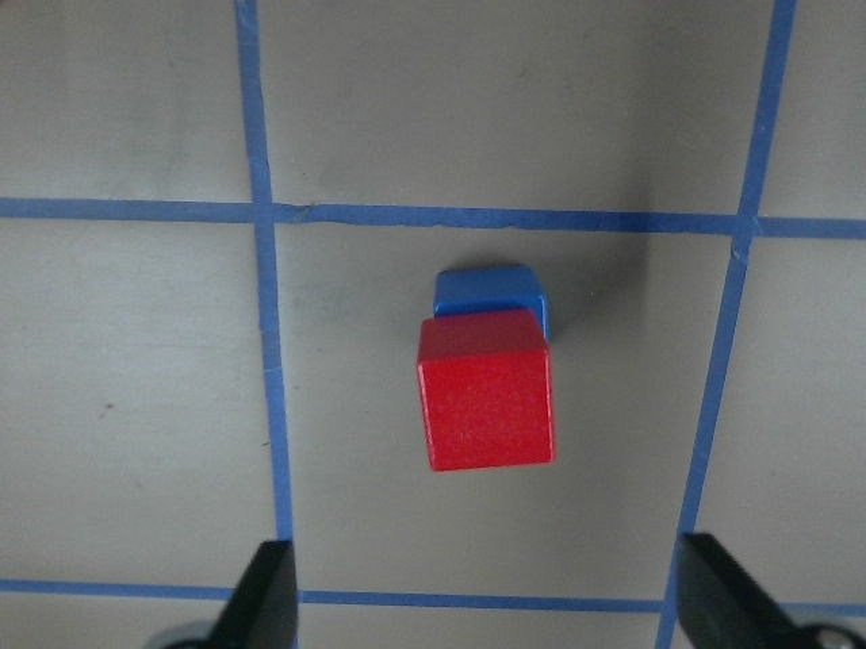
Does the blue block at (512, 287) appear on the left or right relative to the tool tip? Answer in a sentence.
For alignment with the blue block at (512, 287), the direction of travel is right.
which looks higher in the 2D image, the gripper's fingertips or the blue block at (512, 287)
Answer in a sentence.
The blue block at (512, 287) is higher in the 2D image.
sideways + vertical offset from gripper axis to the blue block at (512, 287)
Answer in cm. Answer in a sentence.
The in-plane displacement from the gripper axis to the blue block at (512, 287) amounts to 2.1 cm right and 6.2 cm up.
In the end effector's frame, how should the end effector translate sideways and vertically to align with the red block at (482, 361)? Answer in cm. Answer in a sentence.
In gripper coordinates, pointing the fingers straight at the red block at (482, 361) calls for a shift of 0.5 cm right and 3.7 cm up.
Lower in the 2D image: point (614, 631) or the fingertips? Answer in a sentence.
Point (614, 631) is lower in the 2D image.
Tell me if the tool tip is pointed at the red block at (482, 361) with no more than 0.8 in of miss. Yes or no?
no
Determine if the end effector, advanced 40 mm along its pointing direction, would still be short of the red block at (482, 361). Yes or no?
yes
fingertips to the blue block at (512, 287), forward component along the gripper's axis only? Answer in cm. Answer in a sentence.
The fingertips would draw even with the blue block at (512, 287) after a forward move of 13.1 cm.
